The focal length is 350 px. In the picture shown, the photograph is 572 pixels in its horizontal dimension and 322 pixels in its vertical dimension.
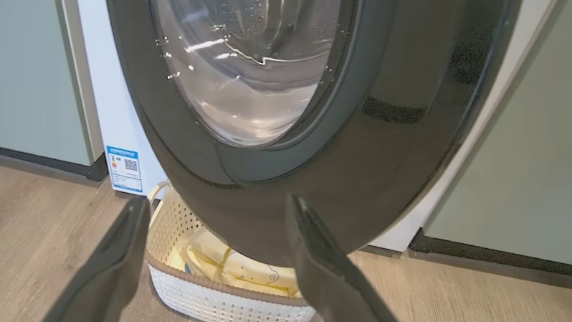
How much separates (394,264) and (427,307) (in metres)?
0.092

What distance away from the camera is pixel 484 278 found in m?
0.748

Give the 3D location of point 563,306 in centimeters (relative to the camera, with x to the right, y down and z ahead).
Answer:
(50.9, 26.9, 73.0)

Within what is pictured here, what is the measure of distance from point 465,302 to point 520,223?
17.3 centimetres

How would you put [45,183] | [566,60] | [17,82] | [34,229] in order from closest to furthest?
[566,60], [17,82], [34,229], [45,183]

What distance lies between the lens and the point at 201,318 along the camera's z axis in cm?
53.1

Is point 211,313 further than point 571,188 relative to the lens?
No

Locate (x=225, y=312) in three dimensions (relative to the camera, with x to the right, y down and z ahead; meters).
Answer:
(-0.086, 0.216, 0.497)

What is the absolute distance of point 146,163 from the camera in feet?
2.145

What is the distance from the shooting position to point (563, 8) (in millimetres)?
435

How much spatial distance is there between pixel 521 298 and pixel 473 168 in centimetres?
32.0

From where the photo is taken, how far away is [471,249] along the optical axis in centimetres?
71.5

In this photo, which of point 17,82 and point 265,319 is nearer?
point 265,319

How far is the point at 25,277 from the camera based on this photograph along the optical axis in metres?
0.556

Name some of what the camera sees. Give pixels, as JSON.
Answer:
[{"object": "washing machine door", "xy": [406, 83]}]

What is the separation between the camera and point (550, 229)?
645 mm

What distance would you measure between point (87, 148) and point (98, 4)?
29.9cm

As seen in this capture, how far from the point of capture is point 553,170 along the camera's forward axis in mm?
572
